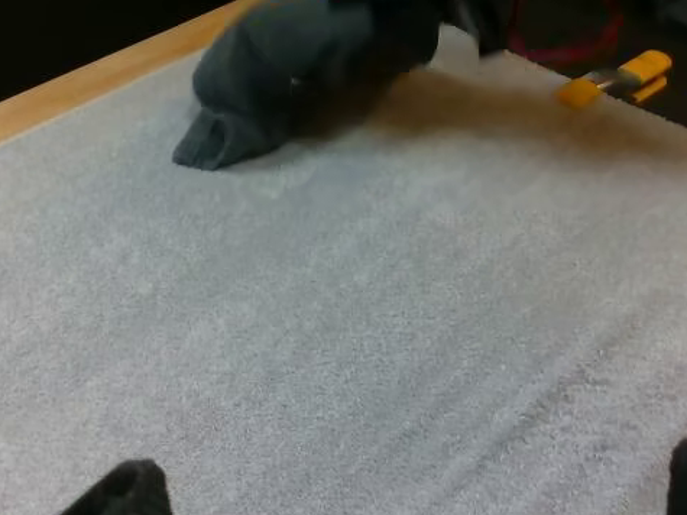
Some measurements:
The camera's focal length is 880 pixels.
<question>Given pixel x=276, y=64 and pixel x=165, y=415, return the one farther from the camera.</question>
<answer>pixel x=276, y=64</answer>
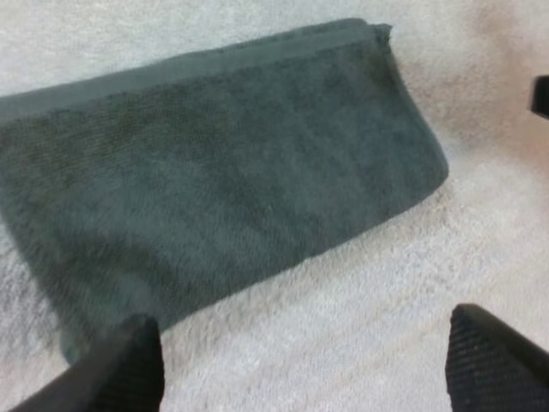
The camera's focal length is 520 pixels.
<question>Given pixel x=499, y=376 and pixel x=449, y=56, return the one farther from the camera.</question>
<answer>pixel x=449, y=56</answer>
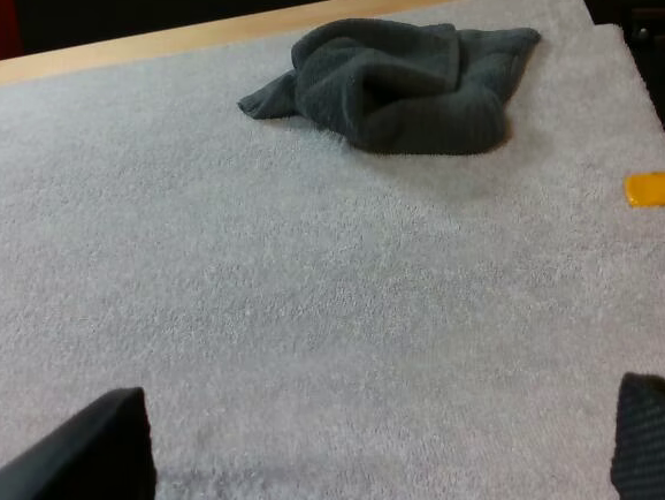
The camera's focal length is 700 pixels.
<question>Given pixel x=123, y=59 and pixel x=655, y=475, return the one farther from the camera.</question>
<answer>pixel x=123, y=59</answer>
